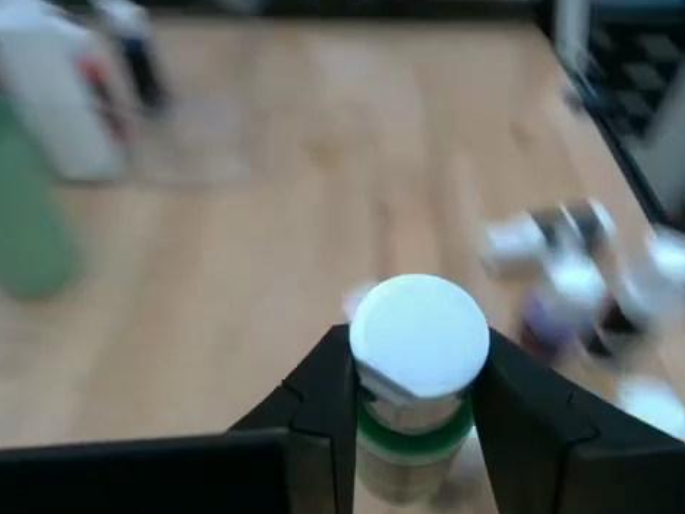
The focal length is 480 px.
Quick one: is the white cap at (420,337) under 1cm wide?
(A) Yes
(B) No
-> B
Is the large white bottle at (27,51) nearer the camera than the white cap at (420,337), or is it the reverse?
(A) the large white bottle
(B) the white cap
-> B
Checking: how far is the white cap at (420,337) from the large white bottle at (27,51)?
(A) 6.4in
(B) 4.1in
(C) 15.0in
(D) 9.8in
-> C
